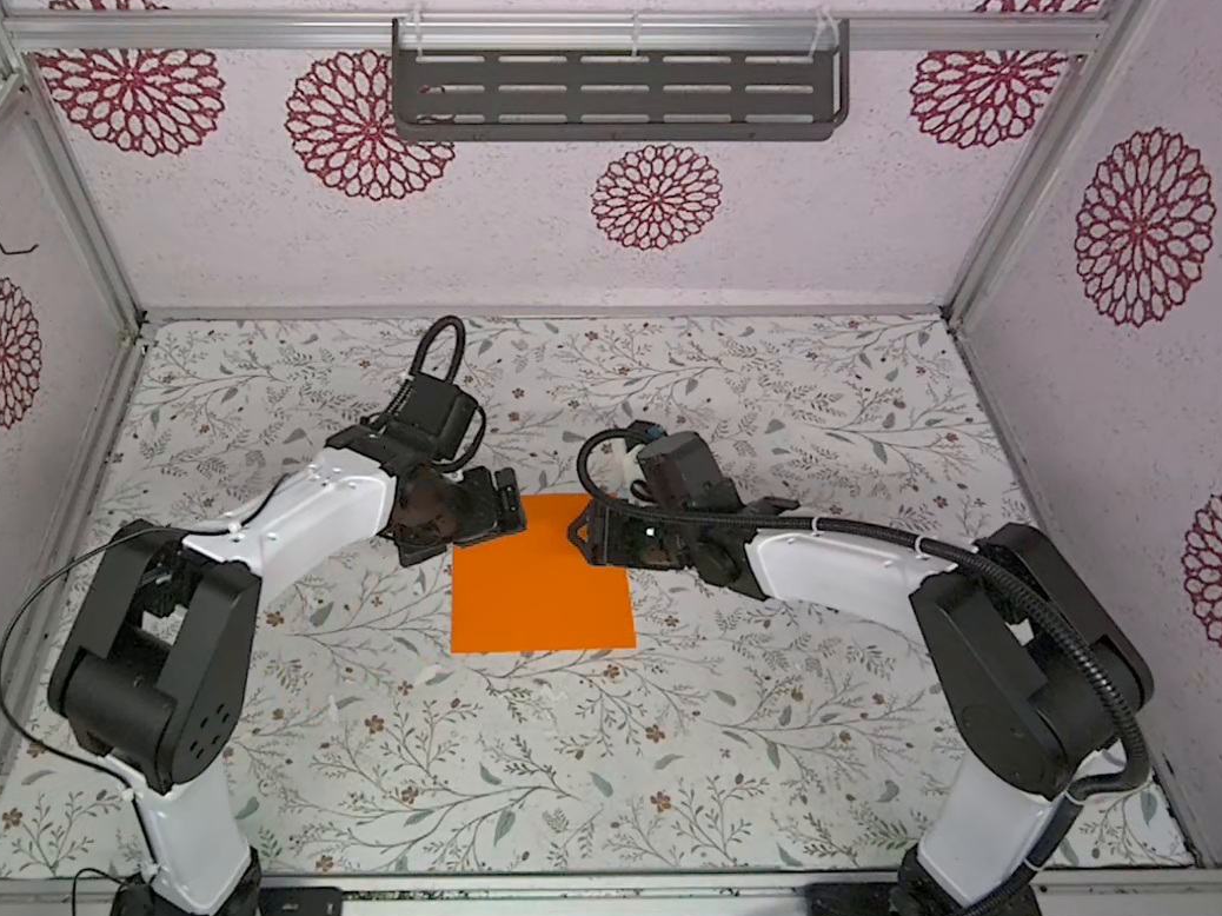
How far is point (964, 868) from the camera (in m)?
0.62
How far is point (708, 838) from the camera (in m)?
0.81
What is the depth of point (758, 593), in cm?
69.1
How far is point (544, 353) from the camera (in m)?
1.20
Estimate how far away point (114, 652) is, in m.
0.49
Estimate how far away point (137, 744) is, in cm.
48.1
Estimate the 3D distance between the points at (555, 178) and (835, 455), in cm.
49.6
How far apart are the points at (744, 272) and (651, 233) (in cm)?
15.6
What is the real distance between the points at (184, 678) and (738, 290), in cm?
99.4
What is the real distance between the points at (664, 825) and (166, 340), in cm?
87.9
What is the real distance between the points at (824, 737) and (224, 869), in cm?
57.0
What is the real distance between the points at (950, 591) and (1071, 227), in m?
0.76
